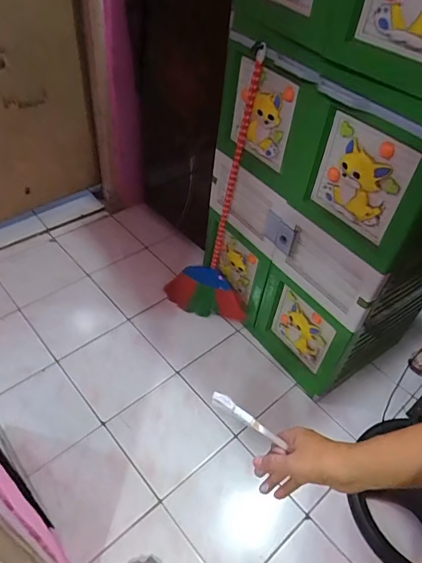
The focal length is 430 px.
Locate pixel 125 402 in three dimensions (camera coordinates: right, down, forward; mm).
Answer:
(-286, 404, 1419)

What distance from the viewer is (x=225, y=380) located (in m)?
1.509

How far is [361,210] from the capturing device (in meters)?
1.017

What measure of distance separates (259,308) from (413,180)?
29.21 inches

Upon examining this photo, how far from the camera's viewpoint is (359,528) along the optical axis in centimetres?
120.3

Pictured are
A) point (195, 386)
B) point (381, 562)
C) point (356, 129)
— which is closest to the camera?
point (356, 129)

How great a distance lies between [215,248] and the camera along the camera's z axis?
1648 millimetres

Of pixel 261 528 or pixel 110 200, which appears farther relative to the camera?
pixel 110 200

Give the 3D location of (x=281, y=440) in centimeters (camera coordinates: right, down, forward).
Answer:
(9.3, 20.8, 55.8)

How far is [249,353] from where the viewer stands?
154.9 centimetres

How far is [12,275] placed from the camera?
5.897 feet

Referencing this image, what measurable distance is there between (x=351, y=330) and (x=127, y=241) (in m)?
1.126

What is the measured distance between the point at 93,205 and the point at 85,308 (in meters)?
0.627

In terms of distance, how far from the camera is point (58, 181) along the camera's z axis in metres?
1.985

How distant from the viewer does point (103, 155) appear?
6.601 feet

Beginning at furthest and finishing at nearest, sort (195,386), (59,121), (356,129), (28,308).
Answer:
(59,121), (28,308), (195,386), (356,129)

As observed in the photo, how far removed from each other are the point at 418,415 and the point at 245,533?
675 mm

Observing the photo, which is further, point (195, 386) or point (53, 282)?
point (53, 282)

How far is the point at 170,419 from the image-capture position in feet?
4.564

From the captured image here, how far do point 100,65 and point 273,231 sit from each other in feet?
3.451

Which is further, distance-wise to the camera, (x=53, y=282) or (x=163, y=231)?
(x=163, y=231)

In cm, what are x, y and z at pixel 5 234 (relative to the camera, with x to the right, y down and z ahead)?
(-92.0, -21.1, 190.6)

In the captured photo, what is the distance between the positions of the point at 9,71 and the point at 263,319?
1.305m
